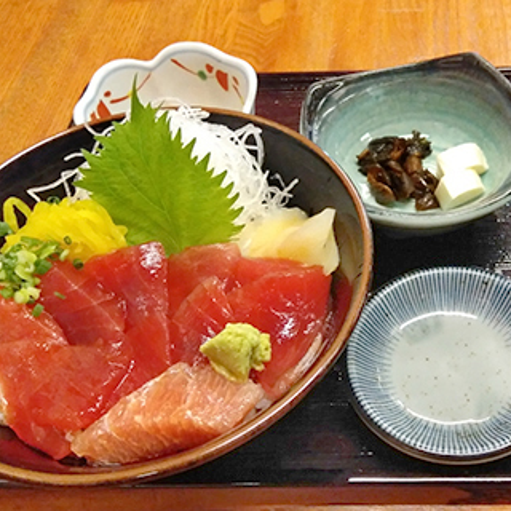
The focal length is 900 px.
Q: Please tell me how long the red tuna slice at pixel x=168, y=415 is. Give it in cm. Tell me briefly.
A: Somewhere around 7.5 centimeters.
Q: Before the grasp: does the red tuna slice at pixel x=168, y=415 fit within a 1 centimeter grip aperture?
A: no
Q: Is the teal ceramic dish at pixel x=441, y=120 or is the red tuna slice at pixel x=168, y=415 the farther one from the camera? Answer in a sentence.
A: The teal ceramic dish is more distant.
